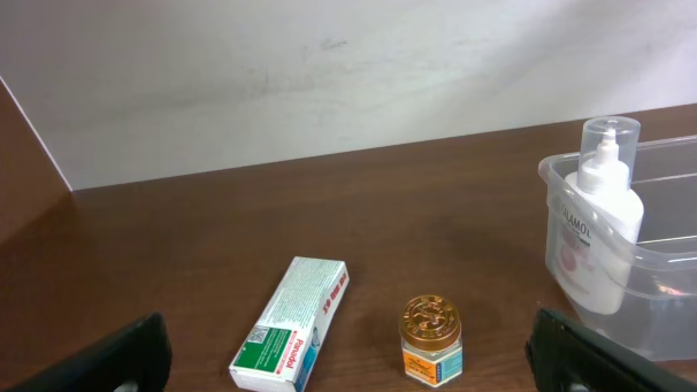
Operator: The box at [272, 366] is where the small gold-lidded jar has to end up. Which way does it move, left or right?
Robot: Left.
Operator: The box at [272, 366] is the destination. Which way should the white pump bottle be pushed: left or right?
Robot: Left.
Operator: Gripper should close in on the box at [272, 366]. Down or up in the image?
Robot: Down.
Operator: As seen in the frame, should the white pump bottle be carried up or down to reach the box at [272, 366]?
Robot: Down.
